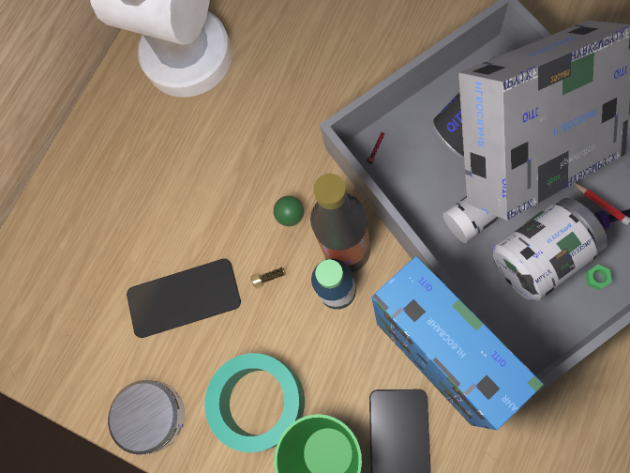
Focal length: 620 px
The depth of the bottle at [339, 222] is 62.9 cm.
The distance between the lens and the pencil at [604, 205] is 74.9 cm.
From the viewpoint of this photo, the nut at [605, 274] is 74.0 cm away.
